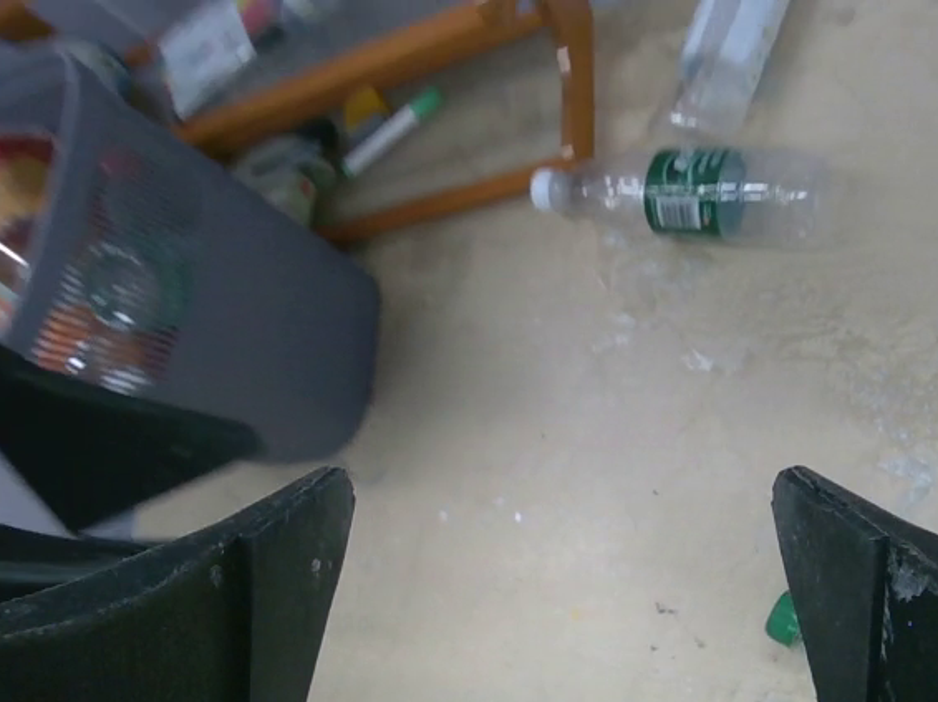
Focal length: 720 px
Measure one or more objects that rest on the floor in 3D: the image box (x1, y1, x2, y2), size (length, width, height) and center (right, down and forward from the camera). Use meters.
1. clear plastic bottle: [530, 147, 829, 247]; [0.219, 0.068, 0.063]; [0.149, -0.114, 0.524] m

